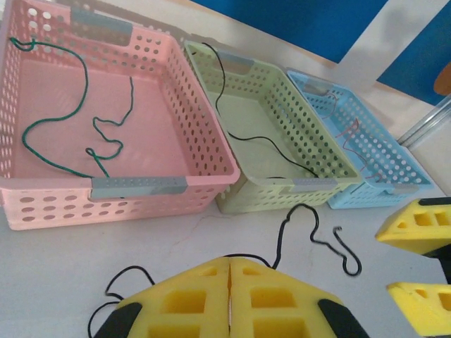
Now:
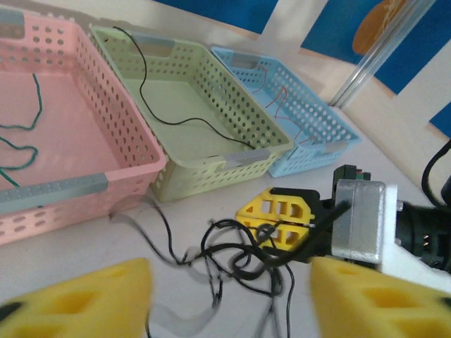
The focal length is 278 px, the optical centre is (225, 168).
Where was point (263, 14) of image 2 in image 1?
[344, 44]
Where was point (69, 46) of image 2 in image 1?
[162, 55]
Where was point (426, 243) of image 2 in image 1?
out of view
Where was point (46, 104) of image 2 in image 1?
[134, 105]
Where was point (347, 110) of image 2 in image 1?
[416, 152]
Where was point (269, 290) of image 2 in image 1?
hidden
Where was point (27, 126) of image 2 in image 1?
[117, 122]
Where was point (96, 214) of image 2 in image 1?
[165, 213]
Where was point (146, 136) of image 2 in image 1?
[223, 149]
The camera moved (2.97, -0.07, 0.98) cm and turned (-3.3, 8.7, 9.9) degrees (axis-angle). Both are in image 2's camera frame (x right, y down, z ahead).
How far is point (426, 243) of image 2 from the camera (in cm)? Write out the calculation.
In image 1: out of view, so can't triangulate
Estimated depth ≈ 19.6 cm
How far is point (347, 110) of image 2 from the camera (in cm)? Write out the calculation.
In image 1: (416, 152)
Lens distortion: small
With the camera's turn undone = (416, 152) rotated by (3.3, -8.7, -9.9) degrees = (354, 111)
Disparity in x = 354 - 347 = 7 px, too small to triangulate
Estimated depth ≈ 87.9 cm
